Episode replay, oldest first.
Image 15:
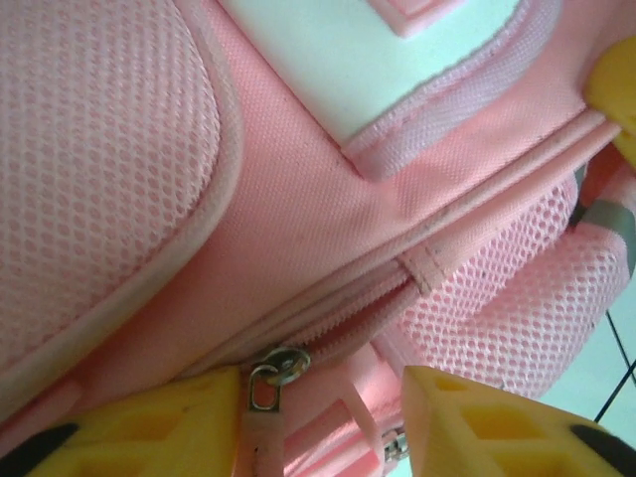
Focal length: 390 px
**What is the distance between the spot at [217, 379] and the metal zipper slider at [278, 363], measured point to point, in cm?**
1.3

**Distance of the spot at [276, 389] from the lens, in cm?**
8.7

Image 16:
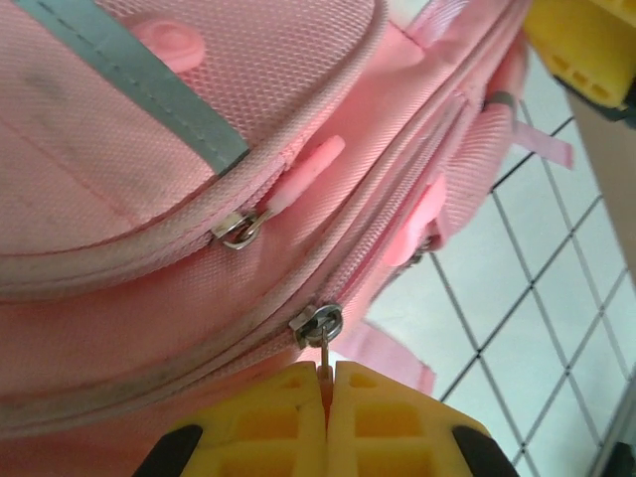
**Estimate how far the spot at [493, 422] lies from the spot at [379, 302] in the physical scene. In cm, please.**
15.6

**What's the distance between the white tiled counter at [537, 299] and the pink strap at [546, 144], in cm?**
16.2

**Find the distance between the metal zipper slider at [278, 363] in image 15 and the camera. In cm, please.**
8.5

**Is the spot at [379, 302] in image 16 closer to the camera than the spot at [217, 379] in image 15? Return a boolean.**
False

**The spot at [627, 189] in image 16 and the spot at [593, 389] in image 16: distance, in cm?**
24.0

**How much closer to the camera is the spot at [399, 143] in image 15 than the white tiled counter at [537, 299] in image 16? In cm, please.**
27.9

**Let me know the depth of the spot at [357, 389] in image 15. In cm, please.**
9.4

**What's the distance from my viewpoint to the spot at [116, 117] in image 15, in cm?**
7.3

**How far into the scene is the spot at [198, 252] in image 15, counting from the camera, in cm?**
8.6

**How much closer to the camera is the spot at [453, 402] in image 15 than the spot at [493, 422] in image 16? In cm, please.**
24.4

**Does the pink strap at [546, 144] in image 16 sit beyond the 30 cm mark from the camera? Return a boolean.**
True

